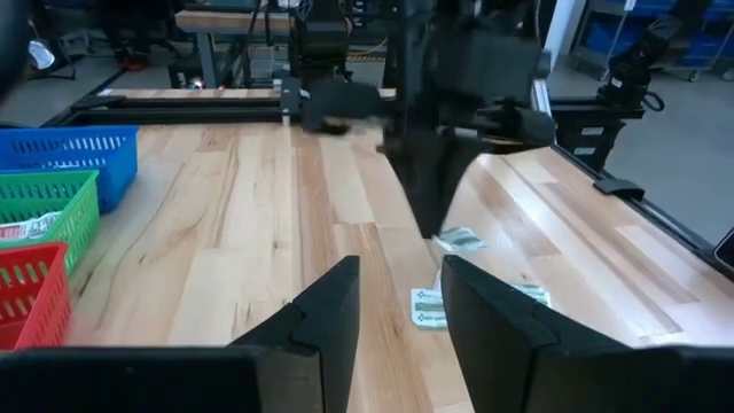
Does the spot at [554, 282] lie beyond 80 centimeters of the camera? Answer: no
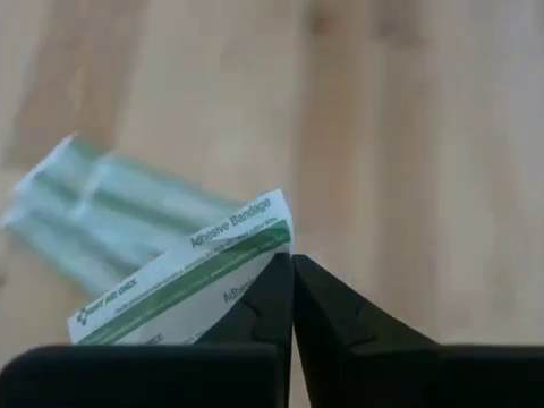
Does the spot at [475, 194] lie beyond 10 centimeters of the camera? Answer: yes
